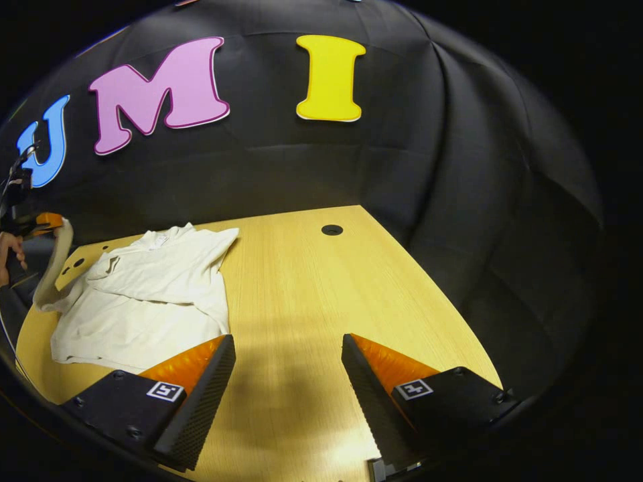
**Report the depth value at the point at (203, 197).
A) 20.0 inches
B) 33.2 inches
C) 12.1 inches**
A

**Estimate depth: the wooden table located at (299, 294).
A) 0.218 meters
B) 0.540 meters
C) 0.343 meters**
C

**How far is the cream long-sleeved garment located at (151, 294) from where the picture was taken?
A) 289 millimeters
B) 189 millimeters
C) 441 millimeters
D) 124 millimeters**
A

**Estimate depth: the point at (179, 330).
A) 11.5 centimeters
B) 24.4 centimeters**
B

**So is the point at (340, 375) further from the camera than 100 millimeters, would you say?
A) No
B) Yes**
B

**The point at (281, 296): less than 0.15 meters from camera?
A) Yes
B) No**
B

